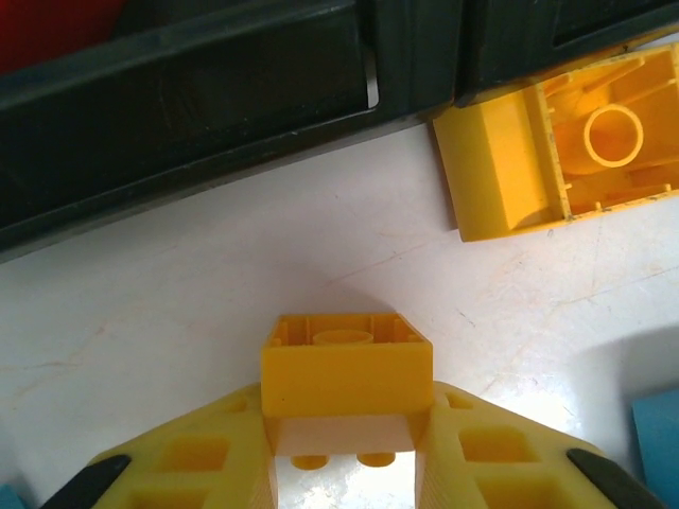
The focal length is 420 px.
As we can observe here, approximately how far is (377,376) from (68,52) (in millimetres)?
91

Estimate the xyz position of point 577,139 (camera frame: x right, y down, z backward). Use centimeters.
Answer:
(5.1, -2.4, -8.8)

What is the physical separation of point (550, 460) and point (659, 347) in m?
0.08

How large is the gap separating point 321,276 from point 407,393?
0.04 meters

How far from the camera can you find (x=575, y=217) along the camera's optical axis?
0.09 meters

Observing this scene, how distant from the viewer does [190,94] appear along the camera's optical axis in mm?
64

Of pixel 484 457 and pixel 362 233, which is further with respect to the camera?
pixel 362 233

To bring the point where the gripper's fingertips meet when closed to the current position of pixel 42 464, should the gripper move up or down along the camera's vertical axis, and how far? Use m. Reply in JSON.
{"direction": "down", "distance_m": 0.018}

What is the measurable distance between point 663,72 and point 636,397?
0.08 m

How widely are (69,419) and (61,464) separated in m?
0.01

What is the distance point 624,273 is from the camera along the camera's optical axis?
112 mm

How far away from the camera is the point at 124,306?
103 mm

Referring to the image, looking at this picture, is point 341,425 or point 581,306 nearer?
point 341,425

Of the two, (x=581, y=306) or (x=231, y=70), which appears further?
(x=581, y=306)

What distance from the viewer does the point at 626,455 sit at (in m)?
0.11

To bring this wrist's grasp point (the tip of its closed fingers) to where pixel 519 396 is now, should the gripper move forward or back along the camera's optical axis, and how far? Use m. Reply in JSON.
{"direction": "forward", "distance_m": 0.017}

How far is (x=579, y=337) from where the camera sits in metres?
0.11

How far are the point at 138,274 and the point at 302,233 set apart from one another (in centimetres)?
4.2

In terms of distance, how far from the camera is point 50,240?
7.5 cm

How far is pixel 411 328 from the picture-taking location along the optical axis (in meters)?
0.09

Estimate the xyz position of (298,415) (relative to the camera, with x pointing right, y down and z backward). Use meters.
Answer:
(-0.007, 0.029, -0.074)

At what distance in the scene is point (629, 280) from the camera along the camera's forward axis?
0.367ft

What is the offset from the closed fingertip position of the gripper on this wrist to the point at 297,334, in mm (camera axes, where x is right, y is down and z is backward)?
(-12, -15, -8)

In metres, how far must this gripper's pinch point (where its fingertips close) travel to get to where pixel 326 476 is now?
0.03

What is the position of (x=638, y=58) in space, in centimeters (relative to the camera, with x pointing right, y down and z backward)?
(6.3, -4.1, -8.7)
